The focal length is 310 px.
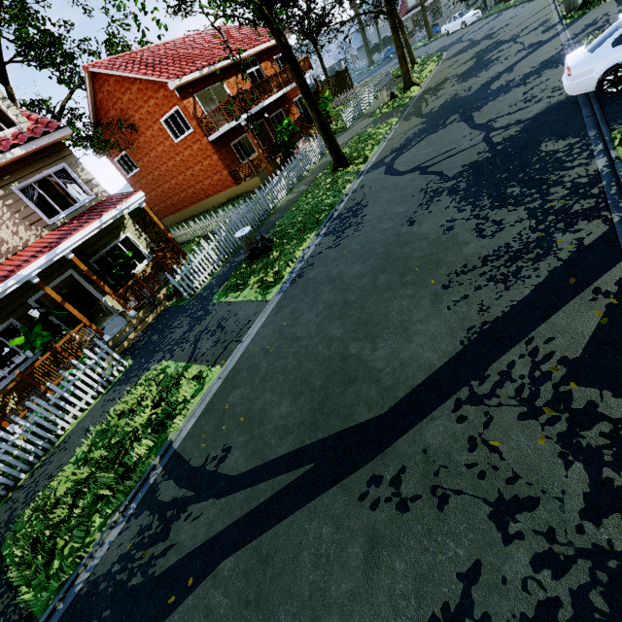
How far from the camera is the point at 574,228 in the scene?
5.16 metres

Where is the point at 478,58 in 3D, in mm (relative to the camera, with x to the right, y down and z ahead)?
(9804, -14749, 18188)

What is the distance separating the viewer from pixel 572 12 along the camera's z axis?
50.0 ft

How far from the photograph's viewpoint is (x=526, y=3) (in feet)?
82.1

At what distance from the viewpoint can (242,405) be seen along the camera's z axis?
585 centimetres

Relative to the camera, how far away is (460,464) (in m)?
3.44

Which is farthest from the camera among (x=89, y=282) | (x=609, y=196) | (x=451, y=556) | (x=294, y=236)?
(x=89, y=282)

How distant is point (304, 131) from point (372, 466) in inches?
953

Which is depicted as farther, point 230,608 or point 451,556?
point 230,608

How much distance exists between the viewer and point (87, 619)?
13.7 ft

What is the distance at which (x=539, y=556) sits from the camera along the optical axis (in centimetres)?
265

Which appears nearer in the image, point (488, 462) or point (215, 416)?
point (488, 462)

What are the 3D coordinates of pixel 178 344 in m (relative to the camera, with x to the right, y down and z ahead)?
(-3.78, 0.96, 8.87)

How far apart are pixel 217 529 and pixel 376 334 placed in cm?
376

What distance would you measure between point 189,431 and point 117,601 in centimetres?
245

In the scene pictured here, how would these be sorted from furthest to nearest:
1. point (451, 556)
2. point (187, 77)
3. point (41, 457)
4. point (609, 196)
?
point (187, 77) > point (41, 457) > point (609, 196) > point (451, 556)

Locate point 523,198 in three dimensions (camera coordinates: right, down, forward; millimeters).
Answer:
(4372, -2311, 6402)

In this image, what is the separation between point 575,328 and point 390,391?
247cm

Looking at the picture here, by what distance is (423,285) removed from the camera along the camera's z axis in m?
5.90

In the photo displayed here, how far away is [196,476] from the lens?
16.8 feet

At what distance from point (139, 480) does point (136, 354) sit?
199 inches

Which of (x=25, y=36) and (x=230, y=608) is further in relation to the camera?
(x=25, y=36)

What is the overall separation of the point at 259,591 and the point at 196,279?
10506mm
